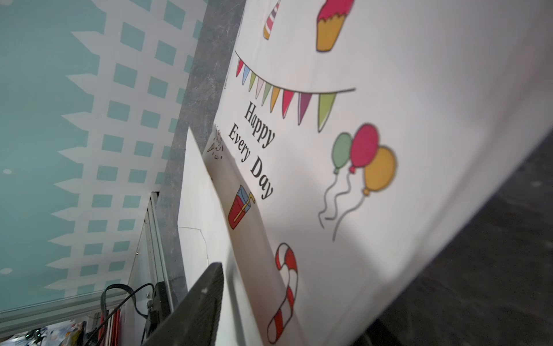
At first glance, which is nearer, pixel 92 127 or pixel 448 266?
pixel 448 266

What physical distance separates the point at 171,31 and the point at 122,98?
14.1 cm

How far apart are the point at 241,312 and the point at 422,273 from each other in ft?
0.262

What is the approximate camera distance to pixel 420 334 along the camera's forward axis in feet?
0.256

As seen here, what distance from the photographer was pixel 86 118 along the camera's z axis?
13.15 inches

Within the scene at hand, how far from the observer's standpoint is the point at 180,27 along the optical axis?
348 millimetres

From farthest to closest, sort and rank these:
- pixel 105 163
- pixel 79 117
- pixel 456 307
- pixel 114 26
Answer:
pixel 105 163, pixel 79 117, pixel 114 26, pixel 456 307

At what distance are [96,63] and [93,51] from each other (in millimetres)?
16

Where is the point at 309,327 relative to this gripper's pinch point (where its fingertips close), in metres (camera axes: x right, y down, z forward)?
(0.018, 0.024, 0.001)

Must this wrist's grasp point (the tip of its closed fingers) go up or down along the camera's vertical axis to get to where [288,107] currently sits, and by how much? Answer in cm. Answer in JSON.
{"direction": "up", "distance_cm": 8.1}

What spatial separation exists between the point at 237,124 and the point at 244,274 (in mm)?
106

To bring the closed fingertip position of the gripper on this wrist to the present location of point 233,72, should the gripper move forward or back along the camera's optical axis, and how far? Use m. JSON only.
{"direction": "forward", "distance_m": 0.106}

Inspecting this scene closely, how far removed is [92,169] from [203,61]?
0.948 feet

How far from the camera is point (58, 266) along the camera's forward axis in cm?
42.9

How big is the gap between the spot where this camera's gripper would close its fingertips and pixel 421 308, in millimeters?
63

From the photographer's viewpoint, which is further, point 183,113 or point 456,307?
point 183,113

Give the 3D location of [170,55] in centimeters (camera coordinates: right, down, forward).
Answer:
(-18.9, -19.2, 35.7)

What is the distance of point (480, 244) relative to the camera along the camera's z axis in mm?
68

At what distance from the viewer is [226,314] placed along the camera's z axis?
2.54 inches

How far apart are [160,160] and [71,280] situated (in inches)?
13.91

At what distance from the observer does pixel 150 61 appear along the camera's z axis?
346 millimetres

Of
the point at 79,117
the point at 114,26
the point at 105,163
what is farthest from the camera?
the point at 105,163

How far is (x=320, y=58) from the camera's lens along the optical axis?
8.6 cm

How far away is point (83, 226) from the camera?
40.9 centimetres

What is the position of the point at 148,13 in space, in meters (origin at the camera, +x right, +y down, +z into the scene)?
(-0.206, -0.236, 0.319)

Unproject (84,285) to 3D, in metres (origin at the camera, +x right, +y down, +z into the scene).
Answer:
(-0.464, 0.273, 0.477)

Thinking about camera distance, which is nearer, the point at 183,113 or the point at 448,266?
the point at 448,266
